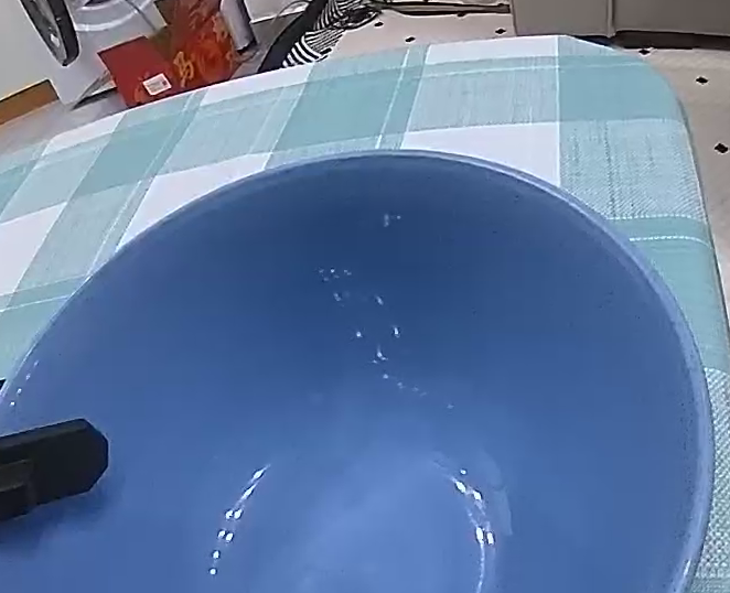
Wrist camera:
Input: Estimate the camera's range to pixel (417, 168). Give it in m. Use a full sentence.
Output: Measured from the camera, pixel (417, 168) is 0.172 metres away.
Input: Pixel (390, 395) and pixel (164, 206): how much farther off is the second one, in m? Use a full sentence.
Output: From the viewpoint, pixel (164, 206) is farther than pixel (390, 395) by approximately 0.174 metres.
Input: What is the direct line distance between pixel (390, 395) and pixel (728, 286), in m? Use a full sentence.
Output: Pixel (390, 395) and pixel (728, 286) are 0.728 metres apart.
Input: closest to cam between pixel (728, 286) and pixel (414, 137)? Use a full sentence.
Output: Looking at pixel (728, 286) and pixel (414, 137), what sits nearer the lens is pixel (414, 137).
Input: depth from camera for pixel (582, 108)
Give it in m. Use a full sentence.
Output: From the look of it, pixel (582, 108) is 0.322 metres from the camera.
